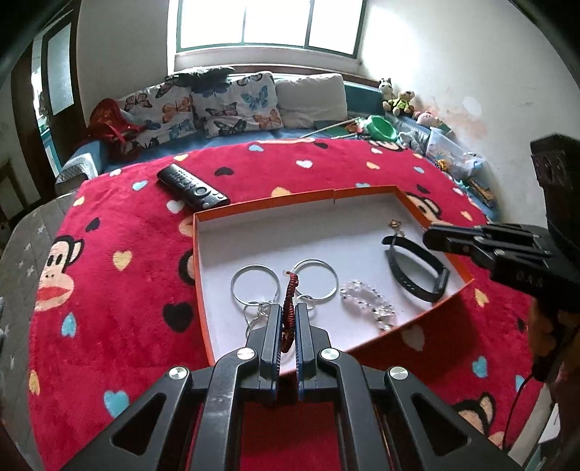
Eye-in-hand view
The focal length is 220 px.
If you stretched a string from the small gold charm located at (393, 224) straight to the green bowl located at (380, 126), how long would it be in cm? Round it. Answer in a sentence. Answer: Measured point to point, the small gold charm located at (393, 224) and the green bowl located at (380, 126) are 148 centimetres apart.
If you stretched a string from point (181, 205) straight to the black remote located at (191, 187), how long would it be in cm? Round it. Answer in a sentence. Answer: Measured point to point, point (181, 205) and the black remote located at (191, 187) are 3 centimetres apart.
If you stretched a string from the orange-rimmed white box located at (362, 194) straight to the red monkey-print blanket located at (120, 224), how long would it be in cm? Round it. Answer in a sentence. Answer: Measured point to point, the orange-rimmed white box located at (362, 194) and the red monkey-print blanket located at (120, 224) are 35 centimetres apart.
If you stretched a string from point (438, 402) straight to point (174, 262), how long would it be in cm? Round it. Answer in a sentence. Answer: Measured point to point, point (438, 402) and point (174, 262) are 26 centimetres apart.
